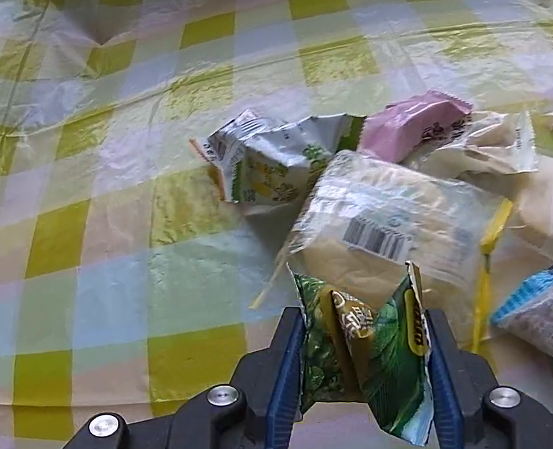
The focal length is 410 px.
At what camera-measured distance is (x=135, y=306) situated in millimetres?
223

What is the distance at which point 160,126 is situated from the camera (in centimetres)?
30.3

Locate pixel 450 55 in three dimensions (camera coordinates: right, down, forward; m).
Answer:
(0.132, -0.135, 0.279)

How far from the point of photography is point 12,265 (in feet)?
0.869

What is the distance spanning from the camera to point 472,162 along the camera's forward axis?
202 millimetres

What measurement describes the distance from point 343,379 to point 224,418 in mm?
41

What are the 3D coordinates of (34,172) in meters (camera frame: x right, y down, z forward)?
(-0.218, -0.043, 0.315)

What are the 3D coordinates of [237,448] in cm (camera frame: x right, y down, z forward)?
(-0.9, 4.2, 6.9)

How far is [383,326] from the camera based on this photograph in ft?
0.327

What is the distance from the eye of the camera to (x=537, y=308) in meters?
0.145

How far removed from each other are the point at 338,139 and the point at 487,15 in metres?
0.251

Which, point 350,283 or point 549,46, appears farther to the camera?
point 549,46

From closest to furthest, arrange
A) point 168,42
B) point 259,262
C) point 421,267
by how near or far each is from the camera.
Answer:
point 421,267 → point 259,262 → point 168,42

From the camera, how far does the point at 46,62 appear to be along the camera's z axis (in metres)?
0.373

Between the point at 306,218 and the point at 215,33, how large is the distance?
0.277 metres

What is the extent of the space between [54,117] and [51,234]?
0.145m

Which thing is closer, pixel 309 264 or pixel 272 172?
pixel 309 264

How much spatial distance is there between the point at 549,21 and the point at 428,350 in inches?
14.38

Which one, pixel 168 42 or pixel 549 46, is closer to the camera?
pixel 549 46

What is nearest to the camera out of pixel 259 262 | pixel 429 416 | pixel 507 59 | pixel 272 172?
pixel 429 416

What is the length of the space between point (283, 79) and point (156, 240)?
6.09 inches

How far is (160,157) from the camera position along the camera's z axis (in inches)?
11.16

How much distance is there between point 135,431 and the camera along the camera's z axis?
0.243 ft
